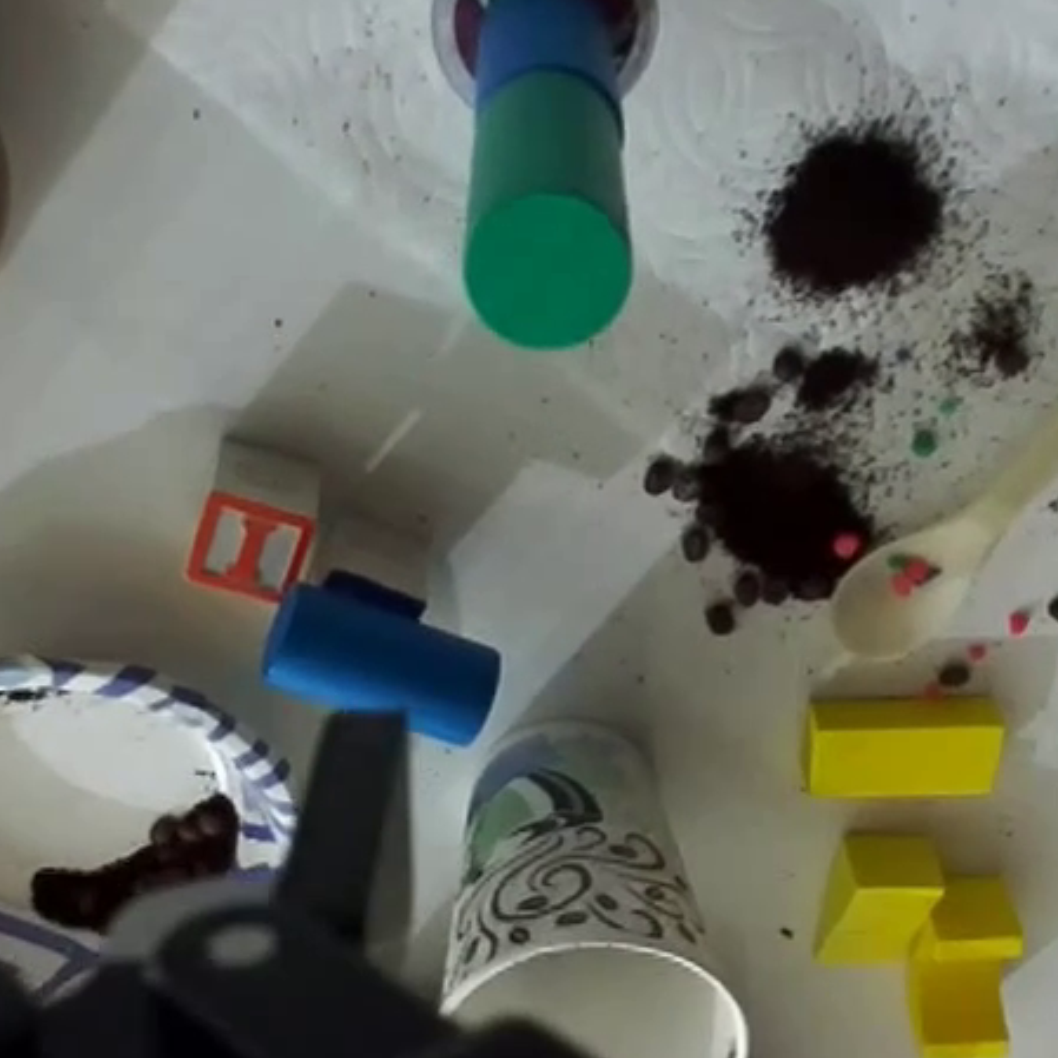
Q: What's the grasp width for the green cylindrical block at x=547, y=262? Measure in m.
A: Around 0.026 m across.
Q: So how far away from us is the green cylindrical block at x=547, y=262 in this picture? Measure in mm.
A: Around 288 mm.
